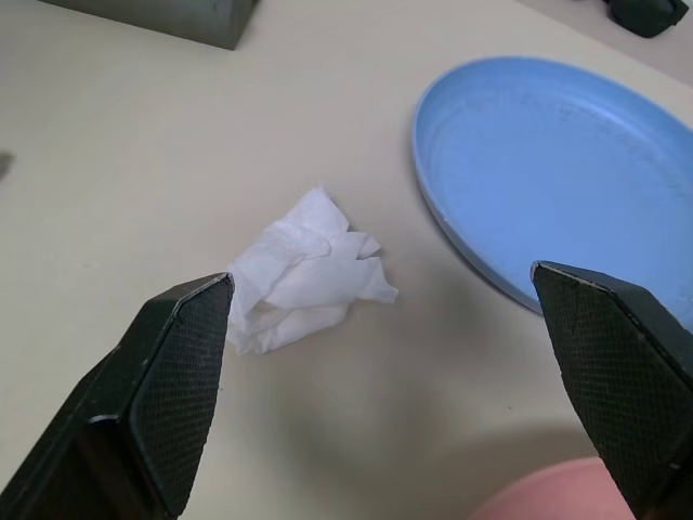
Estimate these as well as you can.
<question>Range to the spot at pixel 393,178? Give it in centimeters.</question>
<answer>22.5cm</answer>
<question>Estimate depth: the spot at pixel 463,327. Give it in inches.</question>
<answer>7.1in</answer>
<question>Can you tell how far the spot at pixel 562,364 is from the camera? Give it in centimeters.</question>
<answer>8.9cm</answer>
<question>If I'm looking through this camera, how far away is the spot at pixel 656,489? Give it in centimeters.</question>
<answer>6.2cm</answer>
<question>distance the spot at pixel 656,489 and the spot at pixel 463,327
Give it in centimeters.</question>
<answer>11.8cm</answer>
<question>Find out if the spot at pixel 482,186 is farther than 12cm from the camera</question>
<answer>Yes</answer>
